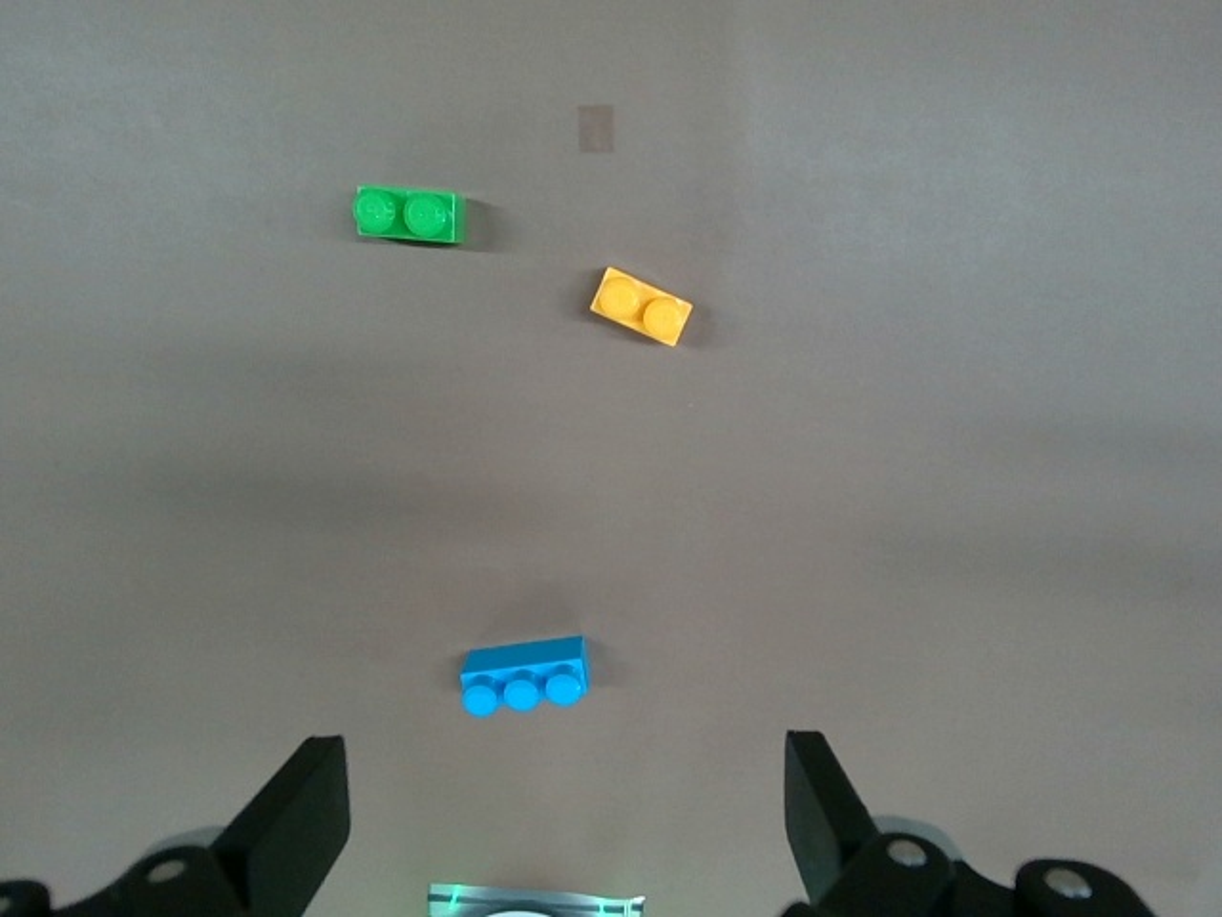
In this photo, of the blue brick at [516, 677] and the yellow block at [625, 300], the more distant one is the blue brick.
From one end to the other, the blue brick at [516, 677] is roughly 9.5 centimetres.
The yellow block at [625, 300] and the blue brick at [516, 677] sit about 28.7 centimetres from each other.
